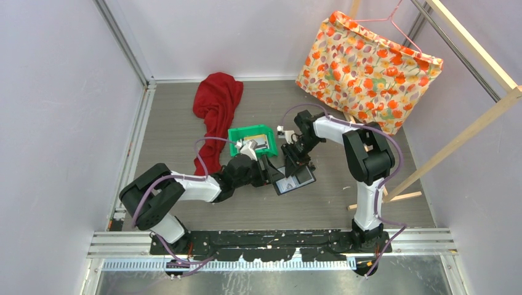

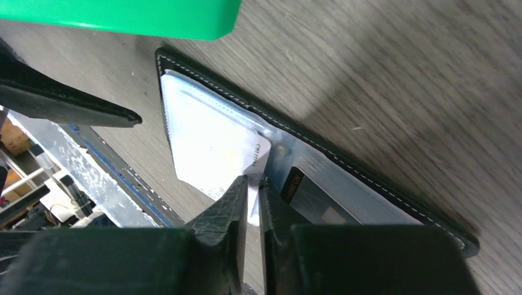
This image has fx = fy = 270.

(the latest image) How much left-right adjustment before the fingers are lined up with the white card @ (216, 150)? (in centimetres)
Left 1.9 cm.

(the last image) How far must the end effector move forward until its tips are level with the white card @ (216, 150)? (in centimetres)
1.1 cm.

